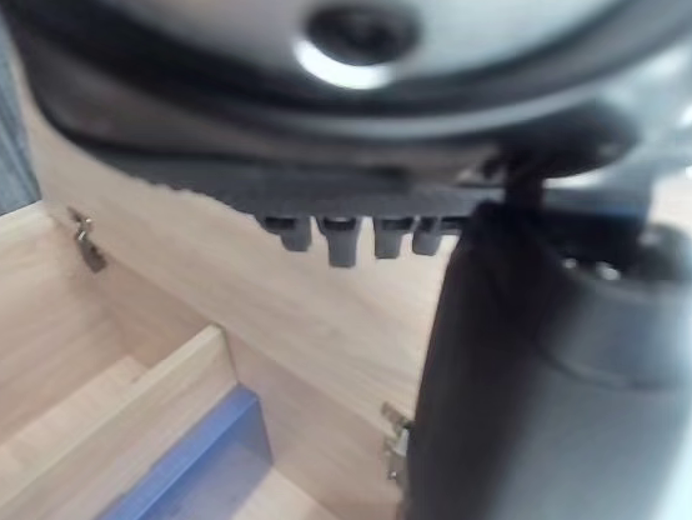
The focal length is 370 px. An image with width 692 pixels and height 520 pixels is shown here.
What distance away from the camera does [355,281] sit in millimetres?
282

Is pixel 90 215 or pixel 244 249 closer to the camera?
pixel 244 249

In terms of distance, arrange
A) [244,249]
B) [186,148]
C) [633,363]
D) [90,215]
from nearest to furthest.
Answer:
[633,363] < [186,148] < [244,249] < [90,215]

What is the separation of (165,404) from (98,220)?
270 millimetres

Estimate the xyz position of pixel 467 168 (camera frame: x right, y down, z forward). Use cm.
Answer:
(1.6, -1.2, 5.0)

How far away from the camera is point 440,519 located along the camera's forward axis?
56 mm

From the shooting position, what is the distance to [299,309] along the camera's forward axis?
1.095 feet

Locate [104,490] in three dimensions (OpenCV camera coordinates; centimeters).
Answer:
(-23.9, 22.9, 37.2)

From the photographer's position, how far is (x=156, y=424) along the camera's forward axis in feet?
1.307

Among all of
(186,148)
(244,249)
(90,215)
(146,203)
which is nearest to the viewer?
(186,148)

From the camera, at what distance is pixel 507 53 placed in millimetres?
44

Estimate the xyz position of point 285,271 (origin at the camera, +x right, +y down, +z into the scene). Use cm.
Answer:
(-5.2, 1.2, 32.7)

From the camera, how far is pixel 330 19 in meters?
0.043

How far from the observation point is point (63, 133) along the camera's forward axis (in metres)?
0.073

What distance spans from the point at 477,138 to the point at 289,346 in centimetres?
34.1

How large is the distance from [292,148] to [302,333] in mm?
305

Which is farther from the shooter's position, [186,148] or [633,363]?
[186,148]

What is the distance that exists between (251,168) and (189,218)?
1.162 ft

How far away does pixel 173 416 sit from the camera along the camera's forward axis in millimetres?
413

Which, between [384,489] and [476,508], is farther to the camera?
[384,489]

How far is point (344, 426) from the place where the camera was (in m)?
0.365
